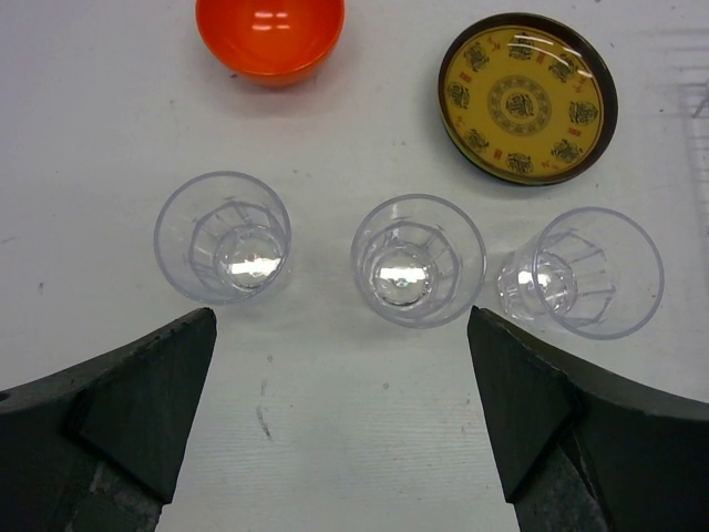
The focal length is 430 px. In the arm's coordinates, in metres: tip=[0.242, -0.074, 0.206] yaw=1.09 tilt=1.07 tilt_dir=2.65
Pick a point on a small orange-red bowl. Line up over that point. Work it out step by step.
Small orange-red bowl: at (274, 41)
Spot straight below the gripper: (342, 356)
Gap right in the picture ~ -0.060 m
Gap up in the picture ~ 0.256 m
Picture right, in the arm's axes = (cos(yaw), sin(yaw)) = (cos(1.09), sin(1.09)) = (0.462, 0.887)
Picture up, in the arm's axes = (-sin(yaw), cos(yaw)) = (-0.887, 0.462)
Move = gap right * picture right + gap up * picture up = -0.060 * (0.462, 0.887) + 0.256 * (-0.887, 0.462) = (-0.255, 0.065) m
Target = tip + move = (0.242, -0.074) + (-0.255, 0.065) = (-0.013, -0.009) m
Length of the move = sqrt((-0.255)**2 + 0.065**2) = 0.263 m
Lined up before moving (within 0.02 m)? 0.263 >= 0.02, so no
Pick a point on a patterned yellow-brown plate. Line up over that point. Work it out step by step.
Patterned yellow-brown plate: at (527, 96)
Spot straight below the gripper: (342, 356)
Gap right in the picture ~ 0.154 m
Gap up in the picture ~ 0.215 m
Picture right, in the arm's axes = (cos(yaw), sin(yaw)) = (cos(1.09), sin(1.09)) = (0.462, 0.887)
Picture up, in the arm's axes = (-sin(yaw), cos(yaw)) = (-0.887, 0.462)
Move = gap right * picture right + gap up * picture up = 0.154 * (0.462, 0.887) + 0.215 * (-0.887, 0.462) = (-0.120, 0.236) m
Target = tip + move = (0.242, -0.074) + (-0.120, 0.236) = (0.122, 0.162) m
Length of the move = sqrt((-0.120)**2 + 0.236**2) = 0.265 m
Lined up before moving (within 0.02 m)? 0.265 >= 0.02, so no
